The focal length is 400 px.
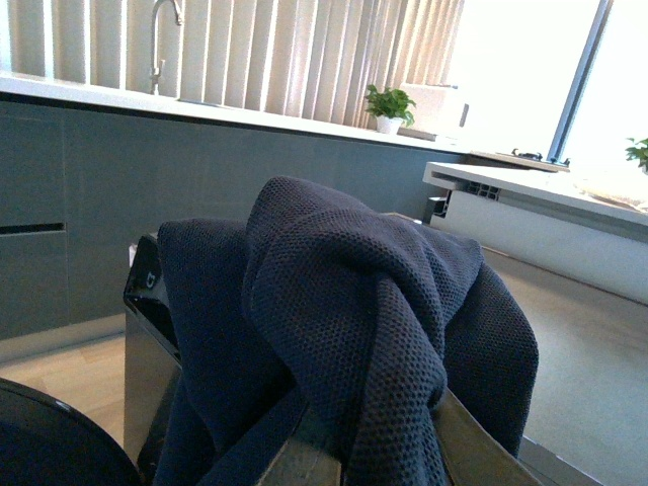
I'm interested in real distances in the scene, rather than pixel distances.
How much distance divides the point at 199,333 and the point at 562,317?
0.520 m

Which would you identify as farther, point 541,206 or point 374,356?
point 541,206

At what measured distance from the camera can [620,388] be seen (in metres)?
0.351

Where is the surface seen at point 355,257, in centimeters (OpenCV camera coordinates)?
(0.6, 0.2, 7.6)

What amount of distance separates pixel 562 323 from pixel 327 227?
1.664 feet

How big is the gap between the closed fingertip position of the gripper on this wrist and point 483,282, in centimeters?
4.1

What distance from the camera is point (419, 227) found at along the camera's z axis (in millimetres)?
109

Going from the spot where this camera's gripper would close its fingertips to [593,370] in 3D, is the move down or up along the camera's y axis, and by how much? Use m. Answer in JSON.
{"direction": "down", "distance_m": 0.094}

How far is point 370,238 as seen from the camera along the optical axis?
0.254 ft

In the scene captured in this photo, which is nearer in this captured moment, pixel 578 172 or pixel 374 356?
pixel 374 356

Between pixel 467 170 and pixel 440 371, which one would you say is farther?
pixel 467 170

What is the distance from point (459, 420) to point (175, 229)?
0.299 ft

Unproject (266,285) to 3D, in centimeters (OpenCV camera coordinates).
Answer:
(-1.1, 0.7, 7.5)

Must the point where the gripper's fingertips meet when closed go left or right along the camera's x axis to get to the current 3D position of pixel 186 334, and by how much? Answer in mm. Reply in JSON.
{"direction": "left", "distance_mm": 46}

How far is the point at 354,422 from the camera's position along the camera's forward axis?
0.213ft

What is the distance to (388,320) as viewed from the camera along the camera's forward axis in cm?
6.9

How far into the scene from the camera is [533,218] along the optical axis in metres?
0.714

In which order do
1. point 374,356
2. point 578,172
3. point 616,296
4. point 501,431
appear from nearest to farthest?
point 374,356 < point 501,431 < point 616,296 < point 578,172

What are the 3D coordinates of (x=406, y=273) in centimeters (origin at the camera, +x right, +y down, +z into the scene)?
(1.5, 0.5, 7.6)

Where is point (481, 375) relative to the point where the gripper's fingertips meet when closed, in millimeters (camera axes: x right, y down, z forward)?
(33, 10, 3)

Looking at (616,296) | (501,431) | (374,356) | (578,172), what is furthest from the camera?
(578,172)

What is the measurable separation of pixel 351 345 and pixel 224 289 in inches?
1.96

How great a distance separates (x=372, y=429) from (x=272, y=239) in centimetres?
4.3

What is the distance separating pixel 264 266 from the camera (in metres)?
0.077

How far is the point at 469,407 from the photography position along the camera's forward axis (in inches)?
4.06

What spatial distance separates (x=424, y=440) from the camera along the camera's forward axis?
6.4cm
